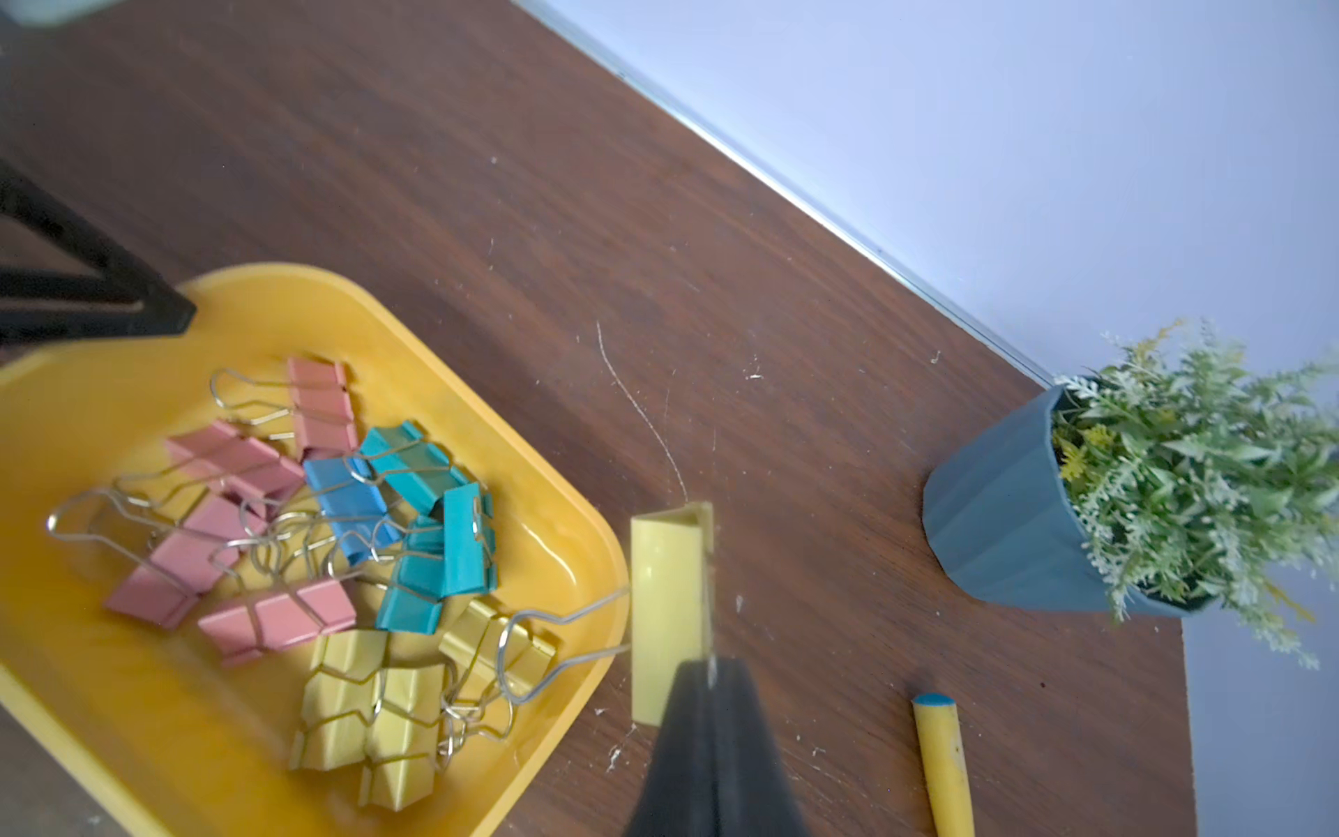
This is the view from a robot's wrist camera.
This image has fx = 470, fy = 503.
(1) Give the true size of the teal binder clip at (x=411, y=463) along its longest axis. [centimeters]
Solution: Probably 5.6 cm.
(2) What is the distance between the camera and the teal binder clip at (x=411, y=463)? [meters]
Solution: 0.265 m or so.
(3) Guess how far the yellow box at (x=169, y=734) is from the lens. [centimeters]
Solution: Close to 18.2 cm.
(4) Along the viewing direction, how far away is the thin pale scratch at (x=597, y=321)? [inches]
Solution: Roughly 14.6 in from the viewpoint.
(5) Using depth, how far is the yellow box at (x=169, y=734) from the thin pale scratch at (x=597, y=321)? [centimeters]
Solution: Around 29.6 cm.
